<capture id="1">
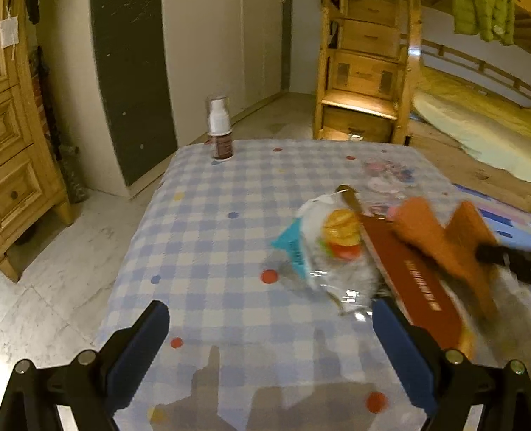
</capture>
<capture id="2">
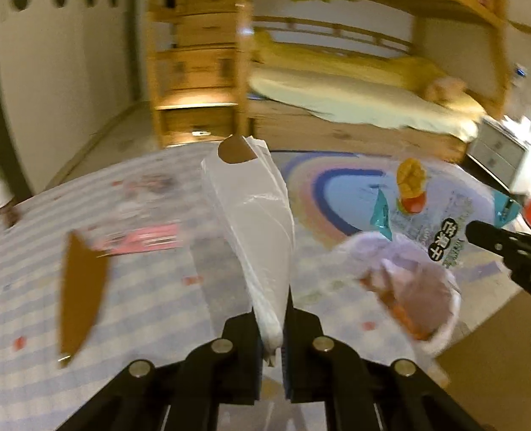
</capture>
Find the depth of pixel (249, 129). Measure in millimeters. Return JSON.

{"result_mm": 1298}

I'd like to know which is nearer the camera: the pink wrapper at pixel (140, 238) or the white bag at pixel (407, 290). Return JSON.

{"result": "pink wrapper"}

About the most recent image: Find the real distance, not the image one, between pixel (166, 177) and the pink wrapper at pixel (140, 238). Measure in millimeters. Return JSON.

{"result_mm": 121}

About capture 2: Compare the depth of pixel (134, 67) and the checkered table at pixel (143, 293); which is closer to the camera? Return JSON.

{"result": "checkered table at pixel (143, 293)"}

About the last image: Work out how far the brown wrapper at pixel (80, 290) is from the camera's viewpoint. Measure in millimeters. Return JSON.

{"result_mm": 187}

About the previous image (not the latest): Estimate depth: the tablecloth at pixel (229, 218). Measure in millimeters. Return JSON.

{"result_mm": 270}

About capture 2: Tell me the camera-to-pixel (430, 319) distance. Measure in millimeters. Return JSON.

{"result_mm": 373}

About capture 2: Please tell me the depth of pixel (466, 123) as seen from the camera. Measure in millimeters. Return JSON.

{"result_mm": 1273}

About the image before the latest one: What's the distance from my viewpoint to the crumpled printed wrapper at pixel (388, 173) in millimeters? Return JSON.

{"result_mm": 345}

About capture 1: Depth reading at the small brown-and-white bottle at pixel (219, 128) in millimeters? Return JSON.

{"result_mm": 348}

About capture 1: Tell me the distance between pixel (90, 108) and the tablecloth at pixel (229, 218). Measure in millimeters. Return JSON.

{"result_mm": 947}

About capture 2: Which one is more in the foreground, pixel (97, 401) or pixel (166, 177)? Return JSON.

{"result": "pixel (97, 401)"}

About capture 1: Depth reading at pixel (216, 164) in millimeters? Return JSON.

{"result_mm": 368}

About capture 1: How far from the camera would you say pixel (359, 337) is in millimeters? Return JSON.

{"result_mm": 162}

